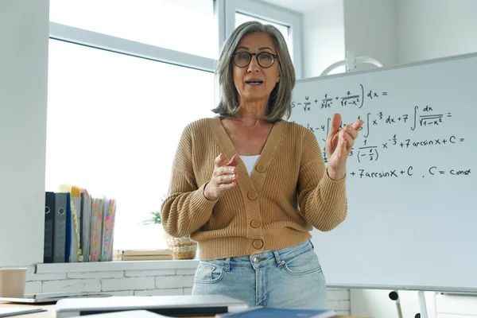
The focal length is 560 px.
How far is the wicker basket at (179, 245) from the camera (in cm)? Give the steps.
Edges: (166, 244), (196, 244)
Physical span ≈ 15.0 cm
Apparent span = 196 - 166 = 30 px
Depth = focal length · physical span / apparent span = 560 · 15.0 / 30 = 280.0 cm
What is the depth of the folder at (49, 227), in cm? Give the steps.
Edges: (50, 191), (48, 263)
Physical span ≈ 29.6 cm
Apparent span = √((50 - 48)² + (263 - 191)²) = 72 px
Depth = focal length · physical span / apparent span = 560 · 29.6 / 72 = 230.2 cm
